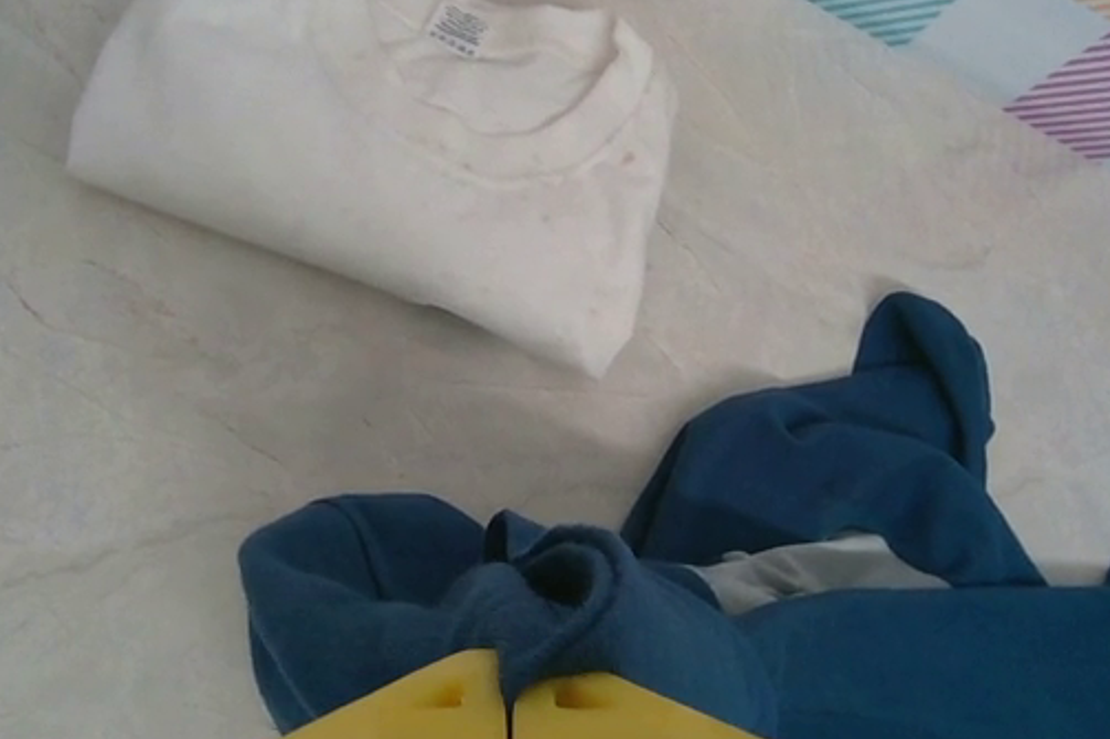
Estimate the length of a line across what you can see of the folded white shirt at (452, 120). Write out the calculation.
True size ≈ 24.2 cm
Edge pixels: (136, 0), (660, 200)
Apparent size = √((660 − 136)² + (200 − 0)²) = 561 px
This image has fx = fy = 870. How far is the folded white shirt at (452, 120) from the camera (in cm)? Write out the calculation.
Distance from the camera = focal length × true size ÷ apparent size = 870 × 24.2 ÷ 561 = 37.5 cm
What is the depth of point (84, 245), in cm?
34.5
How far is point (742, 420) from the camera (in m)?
0.397
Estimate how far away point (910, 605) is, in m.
0.381
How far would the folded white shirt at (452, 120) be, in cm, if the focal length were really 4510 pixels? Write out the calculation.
Distance from the camera = focal length × true size ÷ apparent size = 4510 × 24.2 ÷ 561 = 194.5 cm
